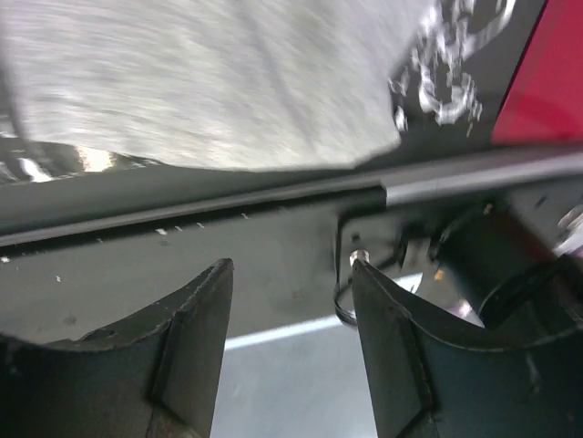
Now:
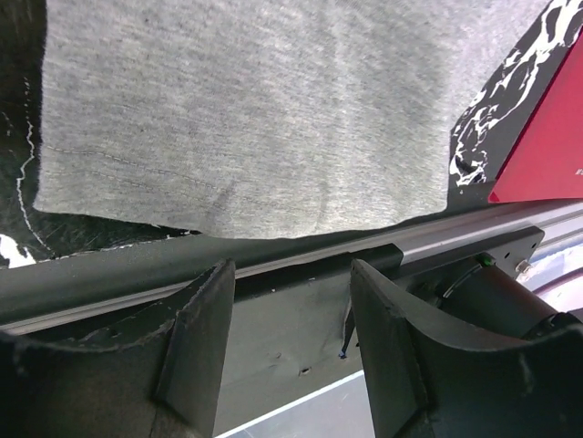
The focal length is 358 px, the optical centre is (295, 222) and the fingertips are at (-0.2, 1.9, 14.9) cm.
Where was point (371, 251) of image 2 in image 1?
[356, 191]
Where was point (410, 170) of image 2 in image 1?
[346, 105]
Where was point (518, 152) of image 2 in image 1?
[519, 84]
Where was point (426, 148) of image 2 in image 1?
[356, 82]
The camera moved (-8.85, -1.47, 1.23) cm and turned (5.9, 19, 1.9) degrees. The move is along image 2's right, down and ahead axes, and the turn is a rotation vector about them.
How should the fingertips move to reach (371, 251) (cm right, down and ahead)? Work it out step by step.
Same point in image 1: (356, 191)
Lens distortion: small
Corrected for the turn = (356, 191) rotated by (-5.9, -19, -1.9) degrees = (236, 228)
Disparity in x = 236 - 371 = -135 px
Pixels from centre = 236 - 295 = -59 px
Depth = (focal length * move right - pixels from centre * move ahead) / disparity = (358 * (-8.85) - (-59) * 1.23) / (-135) = (-3168.3 - (-72.57)) / (-135) = -3095.73 / (-135) = 22.9 cm
Right of the camera = (x - centre x) * depth / focal length = (371 - 295) * 22.9 / 358 = 4.9 cm
Down from the camera = (y - centre y) * depth / focal length = (251 - 222) * 22.9 / 358 = 1.9 cm
Offset = (right, down, depth) - fingertips = (4.9, 1.9, 22.9) - (-0.2, 1.9, 14.9) = (5.1, 0.0, 8.0) cm
Is that point where the fingertips would close? no
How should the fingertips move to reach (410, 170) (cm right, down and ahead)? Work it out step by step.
Same point in image 1: (346, 105)
Lens distortion: small
Corrected for the turn = (346, 105) rotated by (-5.9, -19, -1.9) degrees = (223, 144)
Disparity in x = 223 - 410 = -187 px
Pixels from centre = 223 - 295 = -72 px
Depth = (focal length * move right - pixels from centre * move ahead) / disparity = (358 * (-8.85) - (-72) * 1.23) / (-187) = (-3168.3 - (-88.56)) / (-187) = -3079.74 / (-187) = 16.5 cm
Right of the camera = (x - centre x) * depth / focal length = (410 - 295) * 16.5 / 358 = 5.3 cm
Down from the camera = (y - centre y) * depth / focal length = (170 - 222) * 16.5 / 358 = -2.4 cm
Offset = (right, down, depth) - fingertips = (5.3, -2.4, 16.5) - (-0.2, 1.9, 14.9) = (5.5, -4.3, 1.6) cm
Is that point where the fingertips would close? no
